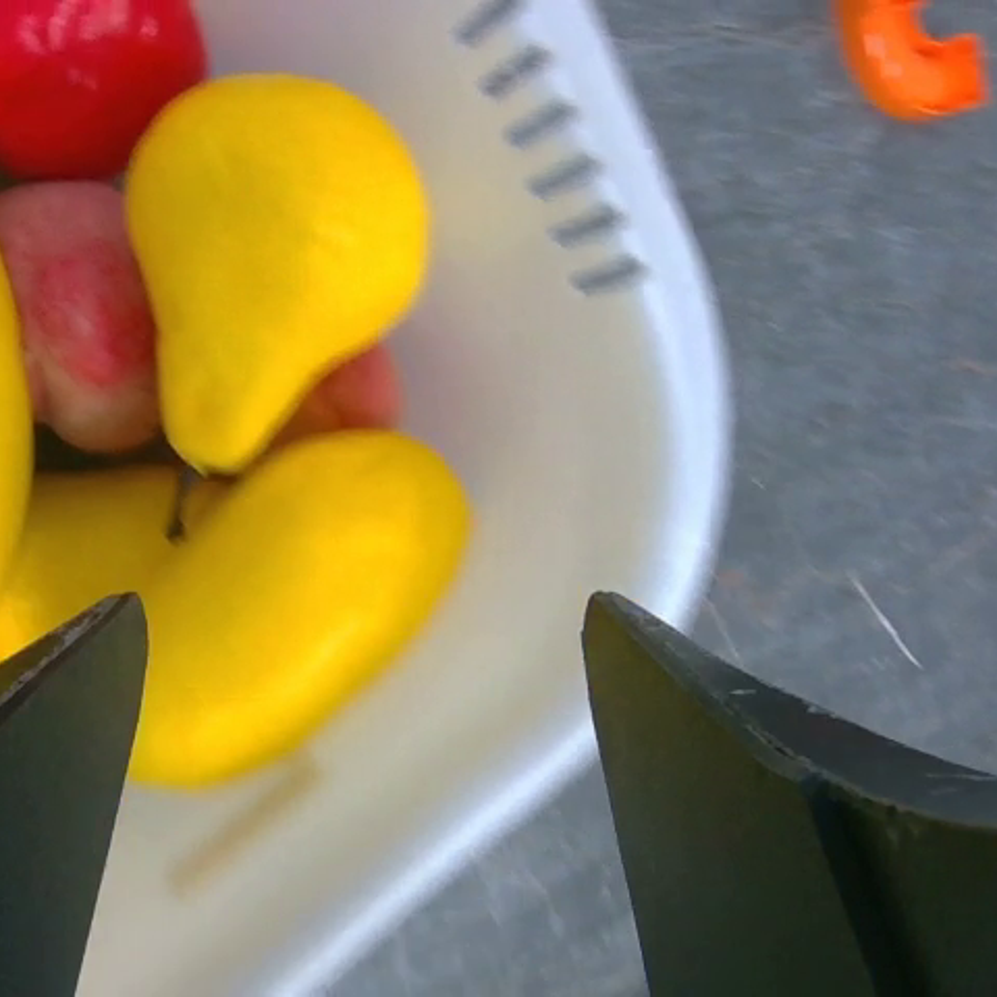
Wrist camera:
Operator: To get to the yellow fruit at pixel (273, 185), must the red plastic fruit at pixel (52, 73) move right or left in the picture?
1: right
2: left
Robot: 1
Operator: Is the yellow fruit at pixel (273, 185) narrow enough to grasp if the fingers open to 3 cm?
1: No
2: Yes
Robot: 1
